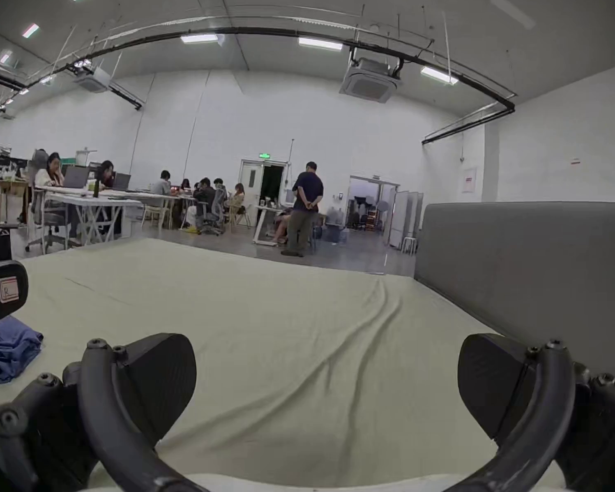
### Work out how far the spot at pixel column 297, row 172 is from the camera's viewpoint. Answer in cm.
704 cm.

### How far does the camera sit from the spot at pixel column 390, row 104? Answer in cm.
669 cm.

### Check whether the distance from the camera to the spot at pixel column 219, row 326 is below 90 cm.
Yes.

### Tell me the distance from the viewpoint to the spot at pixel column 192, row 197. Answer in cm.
445 cm.

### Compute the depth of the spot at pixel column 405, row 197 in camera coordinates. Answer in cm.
643 cm.

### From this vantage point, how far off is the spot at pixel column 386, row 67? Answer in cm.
312 cm.

